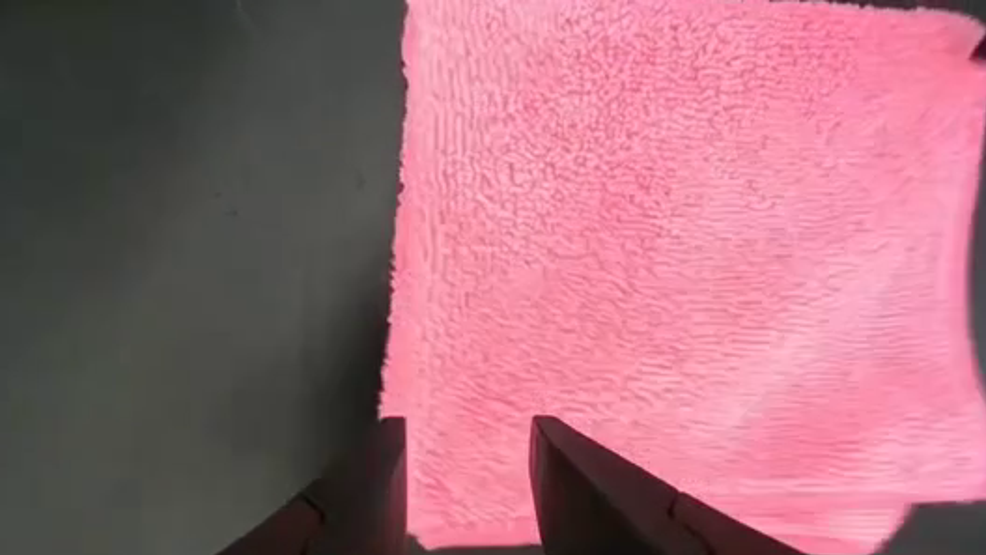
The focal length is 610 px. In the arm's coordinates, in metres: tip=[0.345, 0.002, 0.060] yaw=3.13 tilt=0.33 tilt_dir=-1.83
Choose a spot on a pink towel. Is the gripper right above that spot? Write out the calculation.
Pink towel: at (691, 161)
Going straight down, the gripper lands at: (435, 404)
Offset right in the image ≈ 0.075 m
Offset up in the image ≈ 0.069 m
Image right, in the arm's axes = (cos(yaw), sin(yaw)) = (cos(3.13), sin(3.13)) = (-1.000, 0.012)
Image up, in the arm's axes = (-sin(yaw), cos(yaw)) = (-0.012, -1.000)
Move = offset right × image right + offset up × image up = 0.075 × (-1.000, 0.012) + 0.069 × (-0.012, -1.000) = (-0.076, -0.068) m
New position = tip + move = (0.345, 0.002) + (-0.076, -0.068) = (0.269, -0.066) m
Distance to move = √((-0.076)² + (-0.068)²) = 0.102 m
Lined up (within 0.02 m)? 0.102 ≥ 0.02, so no
